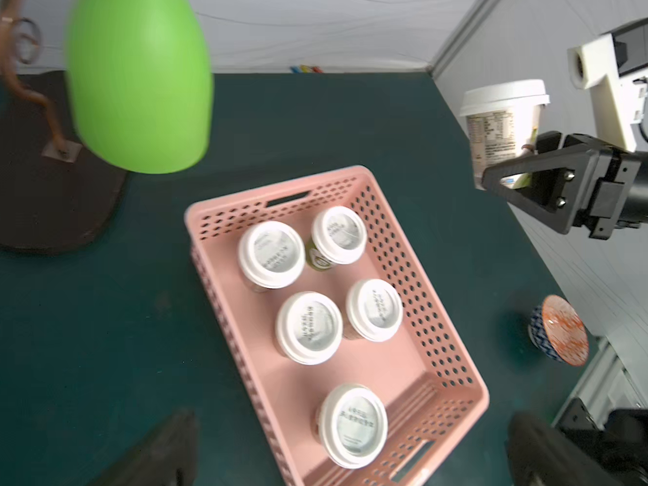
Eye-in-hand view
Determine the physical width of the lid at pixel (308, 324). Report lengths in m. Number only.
0.071
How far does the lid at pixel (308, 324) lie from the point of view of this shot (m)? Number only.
0.351
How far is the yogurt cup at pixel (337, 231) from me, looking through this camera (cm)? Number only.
40.9
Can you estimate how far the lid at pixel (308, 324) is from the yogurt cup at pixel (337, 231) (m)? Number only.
0.115
